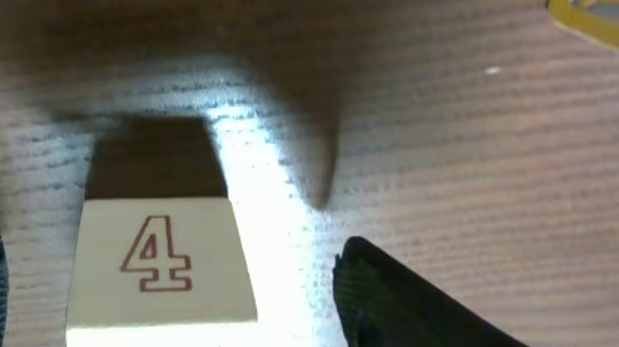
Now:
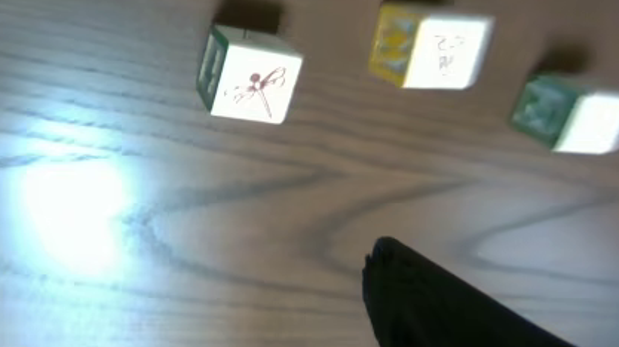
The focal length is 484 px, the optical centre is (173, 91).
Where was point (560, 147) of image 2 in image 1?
out of view
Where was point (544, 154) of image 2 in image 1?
out of view
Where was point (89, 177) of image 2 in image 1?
out of view
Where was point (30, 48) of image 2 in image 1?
out of view
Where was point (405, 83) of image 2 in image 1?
out of view
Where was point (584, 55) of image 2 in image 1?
out of view
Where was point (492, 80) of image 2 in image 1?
out of view
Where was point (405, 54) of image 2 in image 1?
out of view
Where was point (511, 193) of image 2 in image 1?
out of view
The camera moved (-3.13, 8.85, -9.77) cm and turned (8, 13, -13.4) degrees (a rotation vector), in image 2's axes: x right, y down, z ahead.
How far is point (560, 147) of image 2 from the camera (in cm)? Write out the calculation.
Match in image 1: out of view, so can't triangulate
Estimated depth ~ 22.5 cm
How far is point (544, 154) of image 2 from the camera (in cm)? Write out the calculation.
Match in image 1: out of view, so can't triangulate
Estimated depth ~ 26.4 cm
